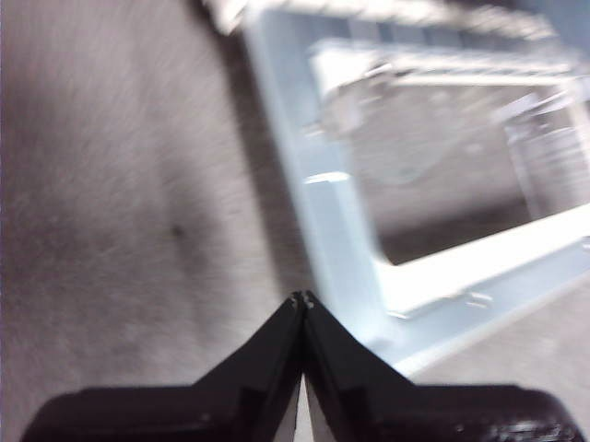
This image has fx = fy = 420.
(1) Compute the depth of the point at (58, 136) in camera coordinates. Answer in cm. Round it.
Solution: 17 cm
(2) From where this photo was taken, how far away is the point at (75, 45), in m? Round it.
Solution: 0.18 m
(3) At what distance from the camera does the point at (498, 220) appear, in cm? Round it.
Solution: 30 cm
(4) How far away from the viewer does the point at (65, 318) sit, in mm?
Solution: 155 mm
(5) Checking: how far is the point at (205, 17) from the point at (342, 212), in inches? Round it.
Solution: 5 in
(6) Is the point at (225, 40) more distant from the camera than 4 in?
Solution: yes
